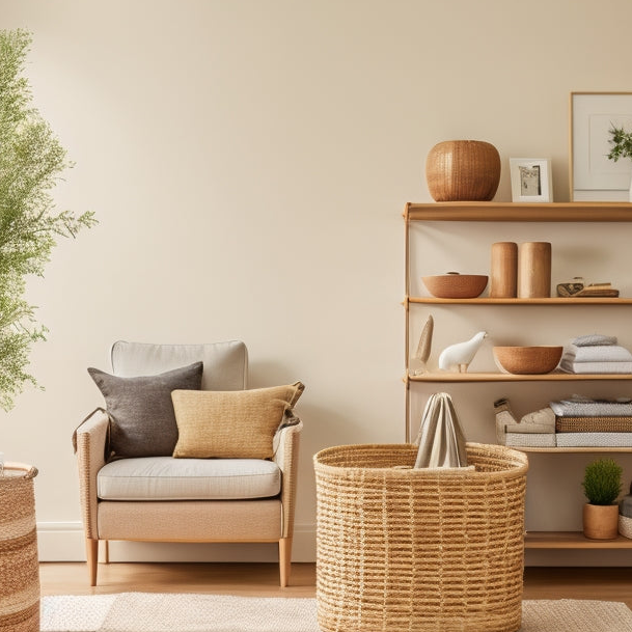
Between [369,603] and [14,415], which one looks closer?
[369,603]

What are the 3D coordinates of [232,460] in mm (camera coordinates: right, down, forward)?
(-336, 584, 3918)

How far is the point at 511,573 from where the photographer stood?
3060 millimetres

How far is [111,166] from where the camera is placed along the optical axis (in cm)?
442

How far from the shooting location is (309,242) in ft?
14.5

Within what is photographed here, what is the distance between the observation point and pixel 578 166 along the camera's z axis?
4.36 m

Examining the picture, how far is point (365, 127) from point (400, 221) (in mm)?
455

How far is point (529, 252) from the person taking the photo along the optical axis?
4.12m

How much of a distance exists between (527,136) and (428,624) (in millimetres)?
2331

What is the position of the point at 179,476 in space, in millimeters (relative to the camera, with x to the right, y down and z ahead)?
(-525, 616, 3711)

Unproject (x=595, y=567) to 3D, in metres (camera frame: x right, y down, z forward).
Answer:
(1.25, 1.12, 4.31)

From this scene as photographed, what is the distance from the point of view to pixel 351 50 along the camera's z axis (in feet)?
14.5

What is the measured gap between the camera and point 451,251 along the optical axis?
439cm

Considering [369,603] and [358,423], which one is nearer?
[369,603]

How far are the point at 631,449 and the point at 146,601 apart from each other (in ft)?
6.66

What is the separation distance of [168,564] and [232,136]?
194cm

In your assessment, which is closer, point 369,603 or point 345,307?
point 369,603

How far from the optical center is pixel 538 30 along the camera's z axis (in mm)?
4402

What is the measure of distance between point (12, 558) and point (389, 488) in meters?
1.12

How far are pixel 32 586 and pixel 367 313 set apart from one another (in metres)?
2.13

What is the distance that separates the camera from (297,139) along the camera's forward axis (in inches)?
174
